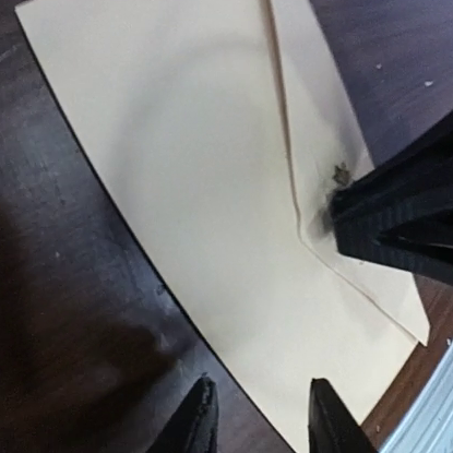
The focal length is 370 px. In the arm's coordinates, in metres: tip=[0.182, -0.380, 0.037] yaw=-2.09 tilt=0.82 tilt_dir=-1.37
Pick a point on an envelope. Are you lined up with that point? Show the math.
Envelope: at (190, 70)
Where the gripper would land if it went straight down: (212, 367)
Offset right in the image ≈ -0.013 m
Offset up in the image ≈ 0.096 m
Image right, in the arm's axes = (cos(yaw), sin(yaw)) = (cos(-2.09), sin(-2.09)) = (-0.496, -0.868)
Image up, in the arm's axes = (-sin(yaw), cos(yaw)) = (0.868, -0.496)
Move = offset right · image right + offset up · image up = -0.013 · (-0.496, -0.868) + 0.096 · (0.868, -0.496) = (0.090, -0.036) m
Goal = tip + move = (0.182, -0.380) + (0.090, -0.036) = (0.272, -0.416) m
Length of the move = √(0.090² + (-0.036)²) = 0.097 m
Lined up (within 0.02 m)? 0.097 ≥ 0.02, so no
